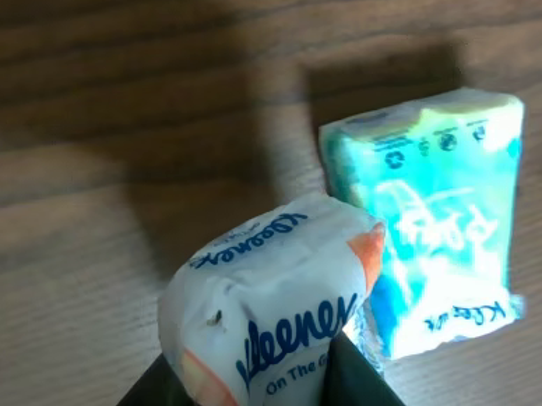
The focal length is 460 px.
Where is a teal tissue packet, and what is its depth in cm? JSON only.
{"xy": [421, 156], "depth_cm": 11.8}
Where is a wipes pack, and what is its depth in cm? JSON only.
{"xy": [266, 295], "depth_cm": 7.2}
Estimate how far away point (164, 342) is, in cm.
7.3
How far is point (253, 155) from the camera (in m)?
0.139
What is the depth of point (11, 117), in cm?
12.3
